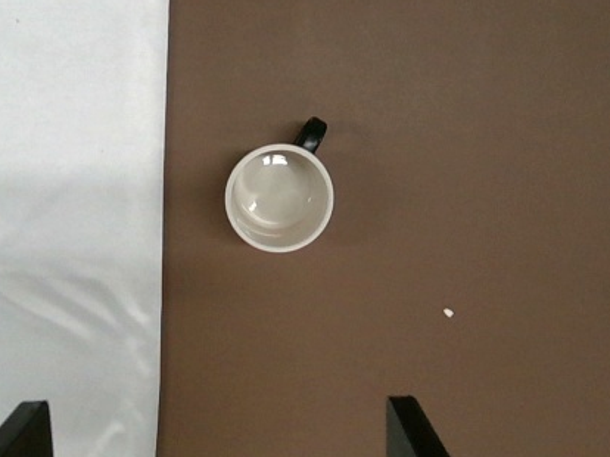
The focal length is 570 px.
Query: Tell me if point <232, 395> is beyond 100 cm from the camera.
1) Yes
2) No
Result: 2
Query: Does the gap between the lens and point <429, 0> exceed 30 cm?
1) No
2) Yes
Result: 2
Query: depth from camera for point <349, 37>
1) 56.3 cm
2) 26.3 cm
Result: 1
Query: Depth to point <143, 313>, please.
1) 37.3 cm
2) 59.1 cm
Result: 2
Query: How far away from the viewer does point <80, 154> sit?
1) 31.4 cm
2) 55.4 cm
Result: 2
